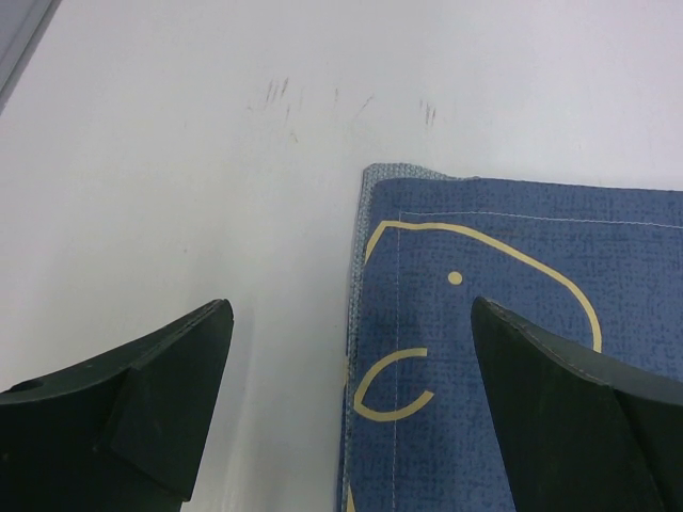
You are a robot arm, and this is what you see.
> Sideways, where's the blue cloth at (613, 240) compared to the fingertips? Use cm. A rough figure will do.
Estimate: 13 cm to the right.
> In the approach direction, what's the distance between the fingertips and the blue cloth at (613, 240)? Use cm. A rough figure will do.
Around 5 cm forward.
